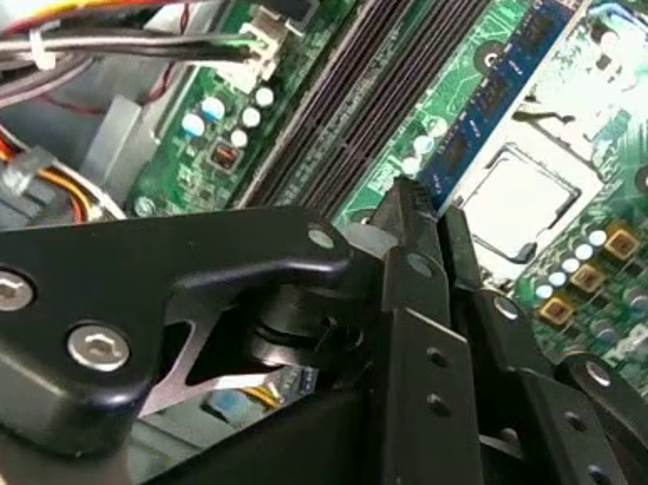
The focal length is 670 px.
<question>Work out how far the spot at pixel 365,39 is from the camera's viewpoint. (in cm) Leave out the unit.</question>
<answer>21.7</answer>
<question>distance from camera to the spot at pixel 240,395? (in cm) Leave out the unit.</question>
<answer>31.6</answer>
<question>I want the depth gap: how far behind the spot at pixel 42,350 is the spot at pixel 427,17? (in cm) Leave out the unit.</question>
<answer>14.1</answer>
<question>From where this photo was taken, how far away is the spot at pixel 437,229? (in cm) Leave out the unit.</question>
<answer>15.5</answer>
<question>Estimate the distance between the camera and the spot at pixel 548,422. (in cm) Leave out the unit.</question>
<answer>8.9</answer>
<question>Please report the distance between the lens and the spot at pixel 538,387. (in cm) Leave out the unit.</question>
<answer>9.7</answer>
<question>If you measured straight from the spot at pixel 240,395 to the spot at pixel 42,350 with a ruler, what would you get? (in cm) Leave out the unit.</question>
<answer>25.2</answer>
